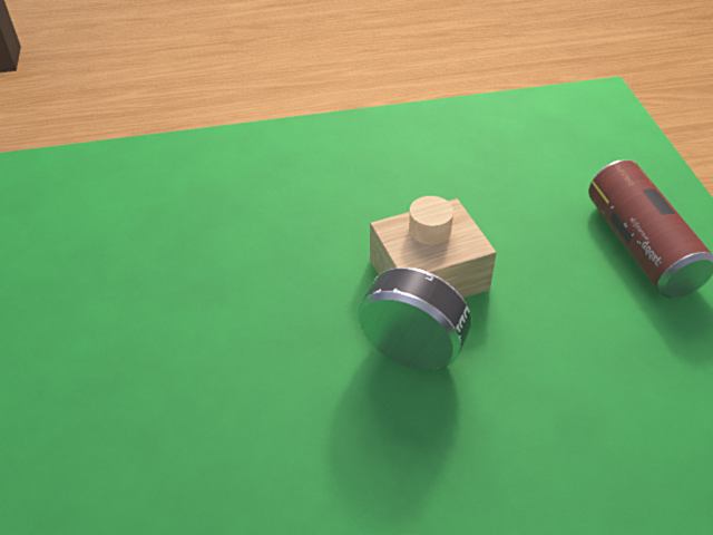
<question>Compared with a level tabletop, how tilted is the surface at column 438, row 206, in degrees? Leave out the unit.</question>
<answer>0</answer>
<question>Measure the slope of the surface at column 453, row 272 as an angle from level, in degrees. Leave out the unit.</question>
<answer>90</answer>
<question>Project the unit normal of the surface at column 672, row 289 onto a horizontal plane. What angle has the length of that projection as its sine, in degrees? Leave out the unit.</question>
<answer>89</answer>
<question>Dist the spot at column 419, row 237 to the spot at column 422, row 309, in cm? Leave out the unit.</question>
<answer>11</answer>
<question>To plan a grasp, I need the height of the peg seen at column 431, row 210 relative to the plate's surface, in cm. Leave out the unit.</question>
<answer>2</answer>
